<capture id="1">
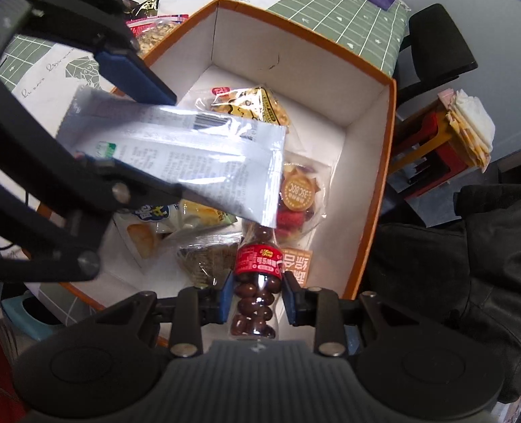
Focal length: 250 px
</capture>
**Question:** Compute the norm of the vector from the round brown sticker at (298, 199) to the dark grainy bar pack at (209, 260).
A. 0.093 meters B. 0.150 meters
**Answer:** A

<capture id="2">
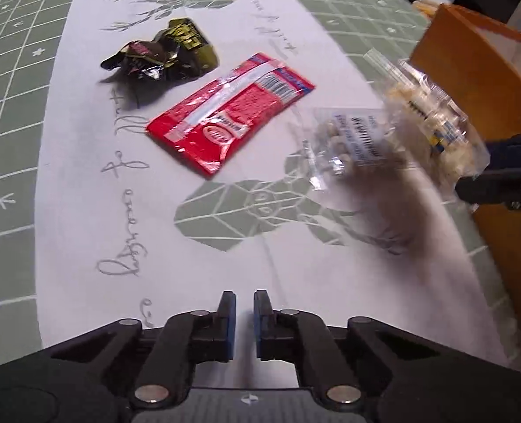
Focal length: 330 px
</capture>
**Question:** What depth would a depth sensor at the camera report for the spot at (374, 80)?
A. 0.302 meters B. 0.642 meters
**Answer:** A

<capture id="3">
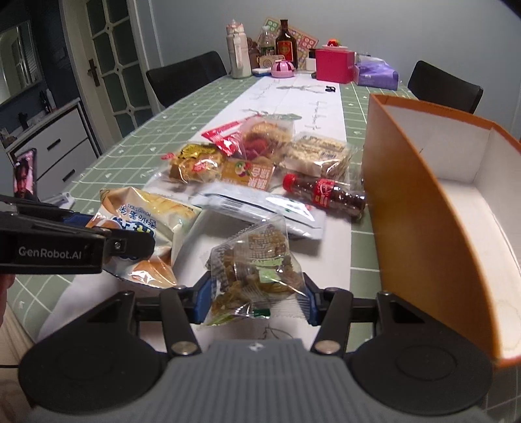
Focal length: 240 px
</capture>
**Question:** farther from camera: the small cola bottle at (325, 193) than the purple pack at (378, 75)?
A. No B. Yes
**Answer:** A

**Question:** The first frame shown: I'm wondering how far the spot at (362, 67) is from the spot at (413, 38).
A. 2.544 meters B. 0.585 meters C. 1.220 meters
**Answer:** B

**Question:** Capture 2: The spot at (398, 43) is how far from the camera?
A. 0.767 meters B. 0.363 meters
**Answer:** B

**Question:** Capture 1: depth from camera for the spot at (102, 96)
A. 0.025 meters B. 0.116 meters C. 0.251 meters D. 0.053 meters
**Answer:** B

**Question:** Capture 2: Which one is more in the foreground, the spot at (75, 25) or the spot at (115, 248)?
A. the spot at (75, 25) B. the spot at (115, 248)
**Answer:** B

